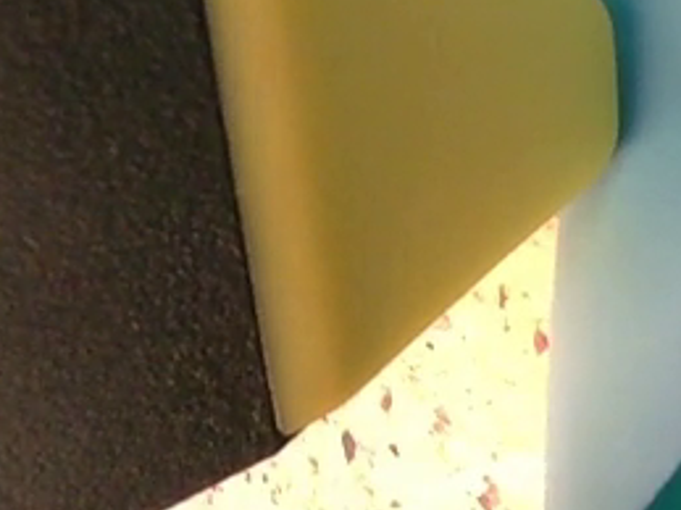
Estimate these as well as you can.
Q1. I'd like the distance from the camera to the point at (x=511, y=101).
A1. Approximately 7.4 cm.

Q2. please estimate depth for the point at (x=361, y=287)
A2. Approximately 6.7 cm.

Q3. What's the distance to the point at (x=487, y=119) from the camera position?
A3. Approximately 7.2 cm.

